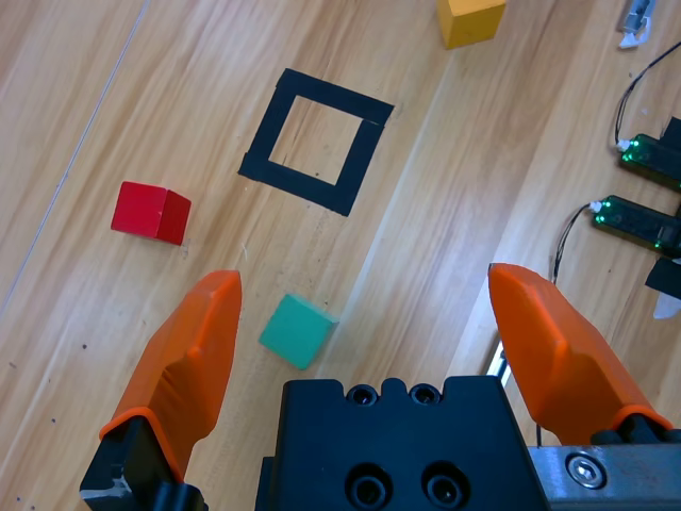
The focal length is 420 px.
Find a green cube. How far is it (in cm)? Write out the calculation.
Pixel: (299, 327)
Edges: (280, 356), (314, 306)
Apparent size = √((314 - 280)² + (356 - 306)²) = 60 px
Actual size ≈ 4.3 cm
Distance from the camera = focal length × actual size / apparent size = 420 × 4.3 / 60 = 30.1 cm
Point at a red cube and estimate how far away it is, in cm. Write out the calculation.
Pixel: (150, 212)
Edges: (145, 237), (157, 187)
Apparent size = √((157 - 145)² + (237 - 187)²) = 51 px
Actual size ≈ 3.9 cm
Distance from the camera = focal length × actual size / apparent size = 420 × 3.9 / 51 = 32.1 cm
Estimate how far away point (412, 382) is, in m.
0.322
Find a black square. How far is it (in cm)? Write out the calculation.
Pixel: (336, 197)
Edges: (293, 194), (337, 86)
Apparent size = √((337 - 293)² + (194 - 86)²) = 117 px
Actual size ≈ 10.0 cm
Distance from the camera = focal length × actual size / apparent size = 420 × 10.0 / 117 = 35.9 cm
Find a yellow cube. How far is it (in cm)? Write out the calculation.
Pixel: (469, 21)
Edges: (441, 24), (498, 24)
Apparent size = 498 - 441 = 57 px
Actual size ≈ 4.5 cm
Distance from the camera = focal length × actual size / apparent size = 420 × 4.5 / 57 = 33.2 cm
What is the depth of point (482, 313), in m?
0.321
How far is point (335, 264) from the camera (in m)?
0.340
